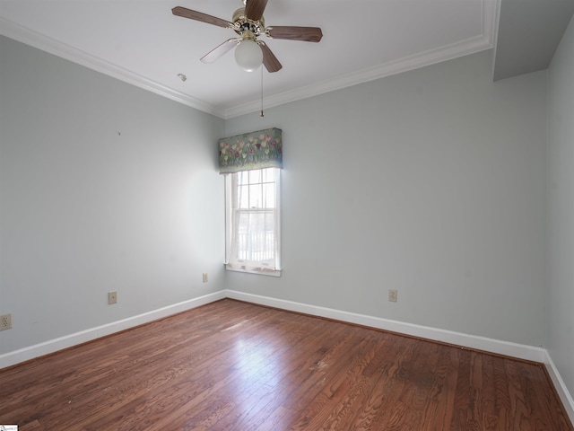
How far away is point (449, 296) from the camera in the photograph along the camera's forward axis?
8.59 ft

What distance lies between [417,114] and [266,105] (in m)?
1.84

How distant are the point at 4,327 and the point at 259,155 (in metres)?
2.80

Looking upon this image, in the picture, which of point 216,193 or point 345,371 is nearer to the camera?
point 345,371

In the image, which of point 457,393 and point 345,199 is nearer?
point 457,393

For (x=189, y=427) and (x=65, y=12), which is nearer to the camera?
(x=189, y=427)

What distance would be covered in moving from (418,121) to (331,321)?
221 cm

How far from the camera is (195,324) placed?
10.4 ft

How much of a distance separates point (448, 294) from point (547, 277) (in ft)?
2.28

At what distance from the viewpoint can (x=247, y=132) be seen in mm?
3984

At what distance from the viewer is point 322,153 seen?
3348mm

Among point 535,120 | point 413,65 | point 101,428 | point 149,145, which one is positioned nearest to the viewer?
point 101,428

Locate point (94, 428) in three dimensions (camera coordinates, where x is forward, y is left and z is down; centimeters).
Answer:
(163, 105, 117)

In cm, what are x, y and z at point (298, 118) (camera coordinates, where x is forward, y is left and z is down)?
(353, -13, -116)

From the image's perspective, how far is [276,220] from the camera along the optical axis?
3688 millimetres

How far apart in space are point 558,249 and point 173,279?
3.53 meters

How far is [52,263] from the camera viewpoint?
2549 millimetres

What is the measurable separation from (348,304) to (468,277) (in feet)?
3.86

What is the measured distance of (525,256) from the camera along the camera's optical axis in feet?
7.64

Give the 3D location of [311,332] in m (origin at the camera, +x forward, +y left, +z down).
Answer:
(2.93, -0.24, 1.15)

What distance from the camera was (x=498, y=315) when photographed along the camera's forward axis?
2.42 meters

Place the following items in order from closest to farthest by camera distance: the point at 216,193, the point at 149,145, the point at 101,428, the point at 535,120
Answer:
the point at 101,428
the point at 535,120
the point at 149,145
the point at 216,193

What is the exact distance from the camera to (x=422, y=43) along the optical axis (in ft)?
8.38
